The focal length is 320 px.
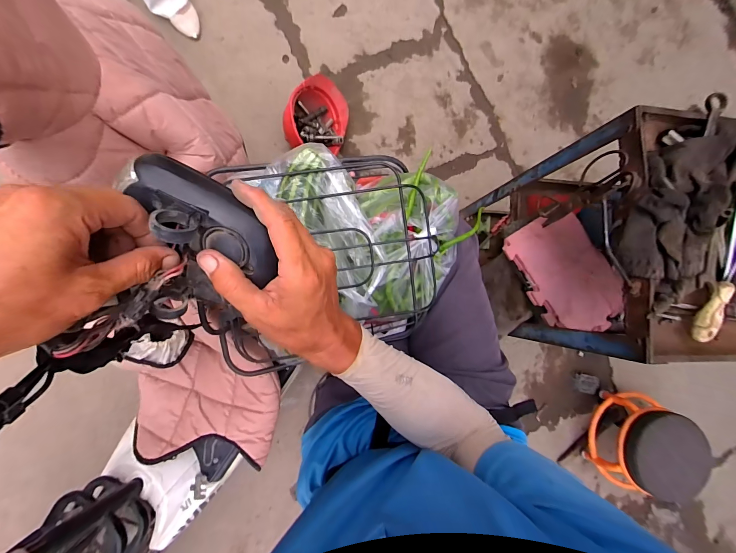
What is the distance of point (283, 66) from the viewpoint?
46.14 inches

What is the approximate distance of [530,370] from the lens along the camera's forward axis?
47.29 inches

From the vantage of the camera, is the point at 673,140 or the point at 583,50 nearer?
the point at 673,140

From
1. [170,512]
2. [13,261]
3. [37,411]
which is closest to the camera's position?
[13,261]

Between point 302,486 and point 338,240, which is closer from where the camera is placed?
point 338,240

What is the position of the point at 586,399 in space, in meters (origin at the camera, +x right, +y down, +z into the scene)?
(0.808, 0.454, 1.187)

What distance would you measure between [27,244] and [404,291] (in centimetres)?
37.7

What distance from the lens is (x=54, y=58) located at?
29.6cm

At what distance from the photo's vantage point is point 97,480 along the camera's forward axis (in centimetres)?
69.2

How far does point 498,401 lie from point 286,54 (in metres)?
1.312

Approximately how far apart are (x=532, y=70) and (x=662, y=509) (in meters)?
1.706

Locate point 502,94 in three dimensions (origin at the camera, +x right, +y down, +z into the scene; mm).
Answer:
(534, -720, 1269)

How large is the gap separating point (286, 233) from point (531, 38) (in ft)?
5.226

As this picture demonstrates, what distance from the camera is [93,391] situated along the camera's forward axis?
3.120 feet

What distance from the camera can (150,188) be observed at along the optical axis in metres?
0.232

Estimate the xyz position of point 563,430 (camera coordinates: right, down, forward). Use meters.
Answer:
(0.721, 0.570, 1.184)

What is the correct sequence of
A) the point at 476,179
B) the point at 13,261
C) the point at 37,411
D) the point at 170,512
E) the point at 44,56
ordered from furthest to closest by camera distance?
the point at 476,179, the point at 37,411, the point at 170,512, the point at 44,56, the point at 13,261

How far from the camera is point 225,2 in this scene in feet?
3.798

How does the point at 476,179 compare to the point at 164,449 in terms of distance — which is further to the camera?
the point at 476,179

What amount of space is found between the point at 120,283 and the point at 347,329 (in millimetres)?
180

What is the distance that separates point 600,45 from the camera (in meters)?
1.301

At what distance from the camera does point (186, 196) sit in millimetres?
234

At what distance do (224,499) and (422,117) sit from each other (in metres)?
1.500
